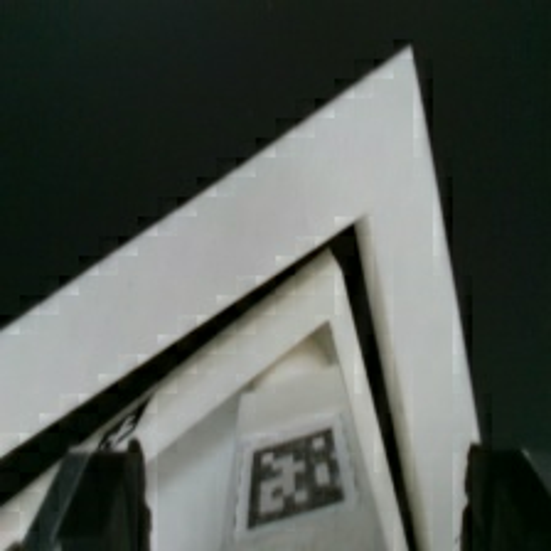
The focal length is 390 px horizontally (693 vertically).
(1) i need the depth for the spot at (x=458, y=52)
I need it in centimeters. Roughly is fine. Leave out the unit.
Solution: 14
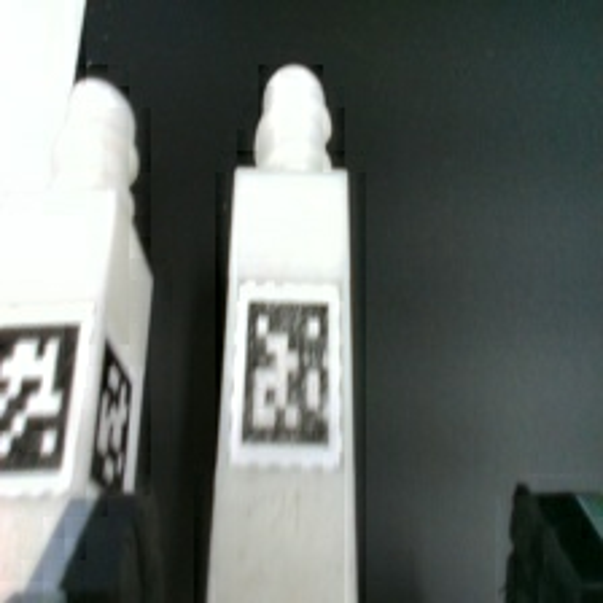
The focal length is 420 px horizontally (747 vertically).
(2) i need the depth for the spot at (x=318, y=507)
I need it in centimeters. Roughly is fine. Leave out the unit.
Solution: 9
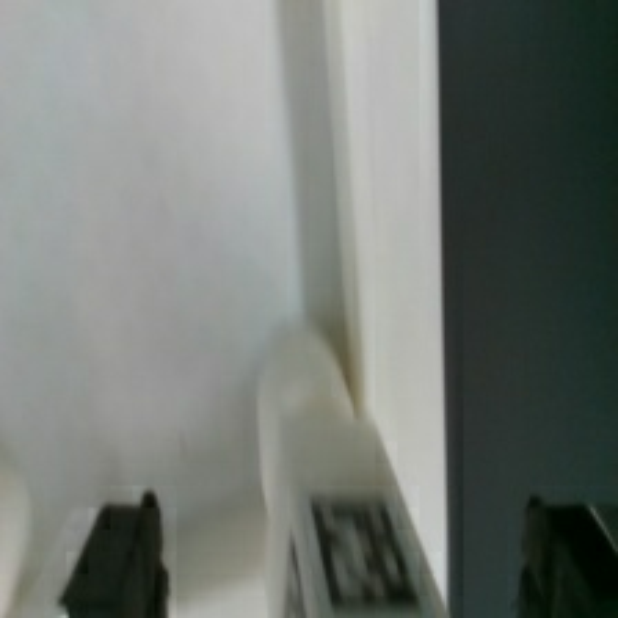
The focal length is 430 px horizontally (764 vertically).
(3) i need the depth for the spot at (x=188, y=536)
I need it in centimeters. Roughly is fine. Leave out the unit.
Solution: 16
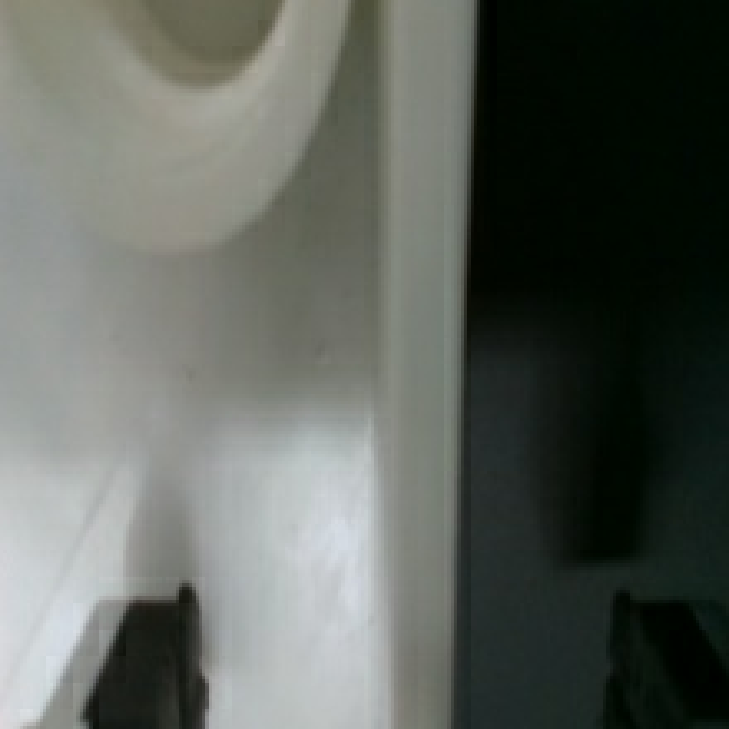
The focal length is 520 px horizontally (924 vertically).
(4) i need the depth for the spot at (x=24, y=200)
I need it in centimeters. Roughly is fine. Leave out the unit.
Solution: 8
